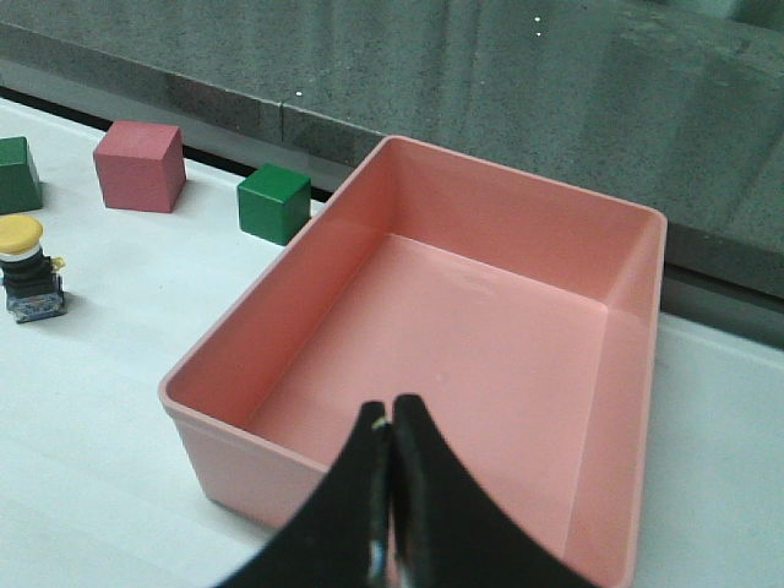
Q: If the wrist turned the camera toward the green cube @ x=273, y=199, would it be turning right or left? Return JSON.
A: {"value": "left"}
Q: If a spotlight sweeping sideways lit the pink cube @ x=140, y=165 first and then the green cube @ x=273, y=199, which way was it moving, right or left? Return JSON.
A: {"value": "right"}
